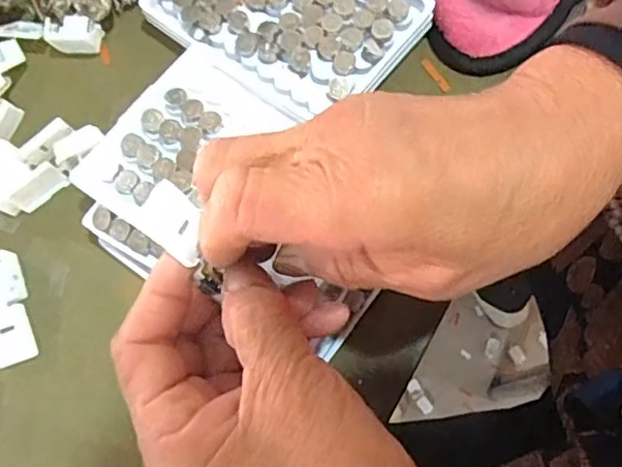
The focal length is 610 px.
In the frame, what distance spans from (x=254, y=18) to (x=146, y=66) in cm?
6.7

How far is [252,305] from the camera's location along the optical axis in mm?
207

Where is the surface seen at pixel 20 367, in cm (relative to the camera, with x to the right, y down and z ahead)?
(-13.9, 6.5, 30.6)

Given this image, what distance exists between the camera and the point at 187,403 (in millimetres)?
199

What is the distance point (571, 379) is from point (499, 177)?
0.822ft

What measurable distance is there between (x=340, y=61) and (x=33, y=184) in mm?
167

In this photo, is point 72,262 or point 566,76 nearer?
point 566,76

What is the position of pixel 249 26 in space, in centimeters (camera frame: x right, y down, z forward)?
(-3.1, -10.8, 32.7)

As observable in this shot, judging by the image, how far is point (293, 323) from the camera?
0.676 ft

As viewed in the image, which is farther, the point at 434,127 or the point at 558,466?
the point at 558,466

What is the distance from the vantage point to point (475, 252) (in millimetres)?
186

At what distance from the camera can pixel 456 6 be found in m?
0.312

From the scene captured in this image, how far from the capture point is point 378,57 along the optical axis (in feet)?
1.023

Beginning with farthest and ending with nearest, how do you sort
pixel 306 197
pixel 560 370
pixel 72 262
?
pixel 560 370 → pixel 72 262 → pixel 306 197

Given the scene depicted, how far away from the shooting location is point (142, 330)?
0.215m

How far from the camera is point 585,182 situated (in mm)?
190

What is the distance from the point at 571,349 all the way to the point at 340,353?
20.7 cm

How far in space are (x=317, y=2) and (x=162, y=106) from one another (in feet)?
0.315

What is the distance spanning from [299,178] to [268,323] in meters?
0.052

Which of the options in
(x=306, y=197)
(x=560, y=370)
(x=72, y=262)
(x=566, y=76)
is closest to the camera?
(x=306, y=197)

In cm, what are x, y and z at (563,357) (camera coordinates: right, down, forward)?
(17.4, 8.6, 40.6)

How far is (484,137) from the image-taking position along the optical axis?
0.188 meters

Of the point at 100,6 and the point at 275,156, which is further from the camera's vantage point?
the point at 100,6
